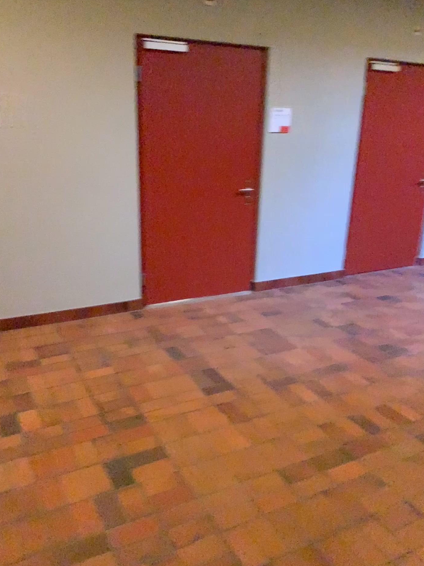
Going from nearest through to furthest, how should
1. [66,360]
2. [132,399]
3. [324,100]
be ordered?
[132,399]
[66,360]
[324,100]

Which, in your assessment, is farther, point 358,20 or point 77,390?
point 358,20

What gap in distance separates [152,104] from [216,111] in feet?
1.90

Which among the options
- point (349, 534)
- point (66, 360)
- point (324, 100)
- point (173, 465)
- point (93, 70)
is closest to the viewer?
point (349, 534)

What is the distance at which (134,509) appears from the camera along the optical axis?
206cm

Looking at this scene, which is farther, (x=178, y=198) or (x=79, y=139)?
(x=178, y=198)

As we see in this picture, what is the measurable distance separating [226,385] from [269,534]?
3.76 feet

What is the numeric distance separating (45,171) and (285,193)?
7.26 ft

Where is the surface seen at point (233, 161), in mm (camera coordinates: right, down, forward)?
(186, -1080, 4321)

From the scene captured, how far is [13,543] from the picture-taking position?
1883mm

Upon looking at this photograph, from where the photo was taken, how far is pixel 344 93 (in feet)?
14.7

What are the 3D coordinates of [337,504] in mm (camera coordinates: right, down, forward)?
(539, 948, 2100)

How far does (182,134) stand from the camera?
159 inches

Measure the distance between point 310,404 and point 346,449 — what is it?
1.42 ft

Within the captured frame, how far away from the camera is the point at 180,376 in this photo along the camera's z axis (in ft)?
10.3

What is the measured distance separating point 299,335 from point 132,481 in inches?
75.9

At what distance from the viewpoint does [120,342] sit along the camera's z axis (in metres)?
3.58

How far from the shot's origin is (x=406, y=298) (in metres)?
4.61

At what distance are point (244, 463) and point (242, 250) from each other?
8.42 feet

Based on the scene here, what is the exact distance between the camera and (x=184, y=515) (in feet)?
6.68

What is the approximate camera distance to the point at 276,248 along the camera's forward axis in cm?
478

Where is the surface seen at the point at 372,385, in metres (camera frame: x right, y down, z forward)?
(1.01, 0.64, 3.07)

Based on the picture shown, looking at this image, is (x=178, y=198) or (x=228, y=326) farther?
(x=178, y=198)
